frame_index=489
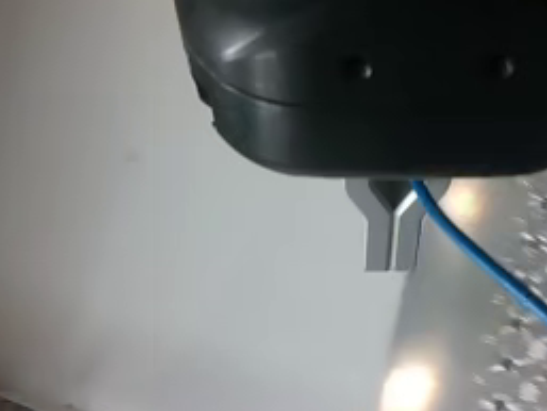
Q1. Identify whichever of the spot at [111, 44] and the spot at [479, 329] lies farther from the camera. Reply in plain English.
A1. Probably the spot at [111, 44].

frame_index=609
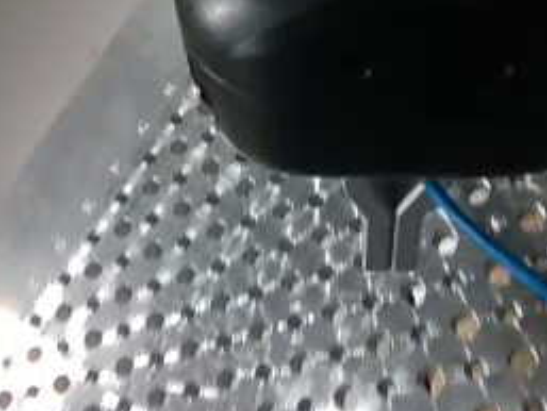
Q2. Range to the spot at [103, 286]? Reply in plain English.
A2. The camera is 0.27 metres from the spot at [103, 286].

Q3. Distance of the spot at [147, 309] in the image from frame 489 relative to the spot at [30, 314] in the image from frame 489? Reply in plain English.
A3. It's about 0.32 metres.

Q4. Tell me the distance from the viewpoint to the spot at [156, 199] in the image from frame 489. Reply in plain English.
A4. That's 1.34 metres.

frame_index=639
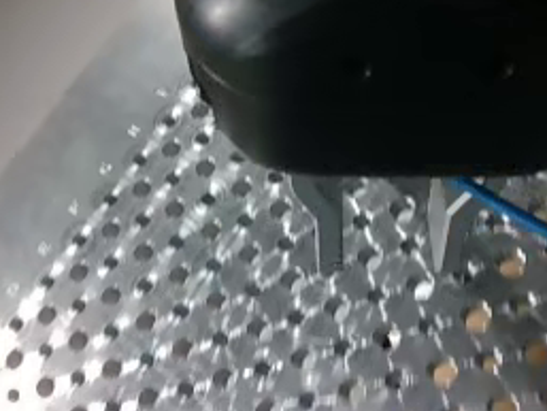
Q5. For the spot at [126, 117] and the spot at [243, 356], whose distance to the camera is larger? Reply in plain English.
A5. The spot at [126, 117], I'd say.

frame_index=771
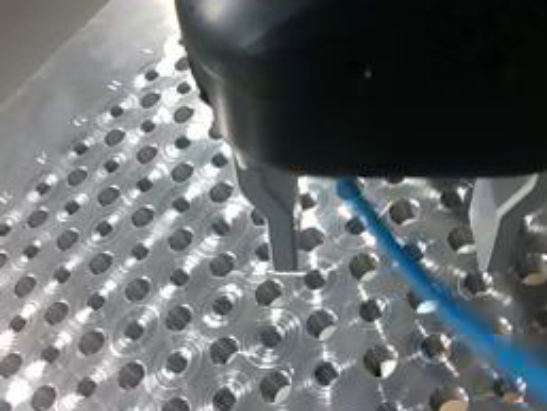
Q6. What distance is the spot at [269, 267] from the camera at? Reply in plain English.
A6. Around 0.19 metres.

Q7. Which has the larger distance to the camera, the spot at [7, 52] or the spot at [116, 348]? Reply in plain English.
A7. The spot at [7, 52] sits farther back.

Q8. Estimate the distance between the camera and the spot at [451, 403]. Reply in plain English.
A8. Close to 0.15 metres.

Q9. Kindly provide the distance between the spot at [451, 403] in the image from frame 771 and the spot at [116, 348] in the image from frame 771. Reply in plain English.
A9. It's about 0.10 metres.

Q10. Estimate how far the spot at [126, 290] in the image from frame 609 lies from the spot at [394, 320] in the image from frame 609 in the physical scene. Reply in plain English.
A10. They're about 0.11 metres apart.

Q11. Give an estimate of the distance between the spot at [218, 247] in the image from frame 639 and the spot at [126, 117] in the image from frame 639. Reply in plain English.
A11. Around 0.08 metres.

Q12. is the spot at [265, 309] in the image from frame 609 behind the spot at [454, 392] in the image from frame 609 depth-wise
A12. Yep

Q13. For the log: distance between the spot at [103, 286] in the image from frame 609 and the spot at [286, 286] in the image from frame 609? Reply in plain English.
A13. Roughly 0.08 metres in a straight line.

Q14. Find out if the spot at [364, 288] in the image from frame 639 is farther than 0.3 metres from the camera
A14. Nope

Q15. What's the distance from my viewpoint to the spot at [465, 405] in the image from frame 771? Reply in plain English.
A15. It's roughly 0.14 metres from the lens.

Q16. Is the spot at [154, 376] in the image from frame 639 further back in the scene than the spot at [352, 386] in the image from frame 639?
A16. Yep

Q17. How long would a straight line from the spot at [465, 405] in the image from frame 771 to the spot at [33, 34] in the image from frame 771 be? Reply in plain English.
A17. They're about 1.83 metres apart.

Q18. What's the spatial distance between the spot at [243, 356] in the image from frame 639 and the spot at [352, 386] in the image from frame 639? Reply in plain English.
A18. Close to 0.04 metres.

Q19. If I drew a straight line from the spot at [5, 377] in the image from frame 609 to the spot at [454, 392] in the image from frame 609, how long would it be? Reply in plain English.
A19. Best guess: 0.18 metres.

